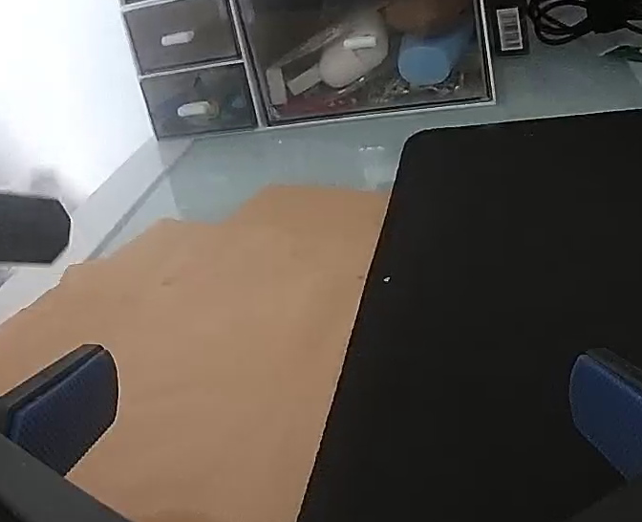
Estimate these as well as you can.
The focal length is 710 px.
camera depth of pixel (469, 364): 8.3 in
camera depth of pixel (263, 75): 16.6 in
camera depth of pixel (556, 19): 18.4 in
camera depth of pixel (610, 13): 17.4 in
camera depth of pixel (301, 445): 7.8 in
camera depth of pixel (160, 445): 8.2 in
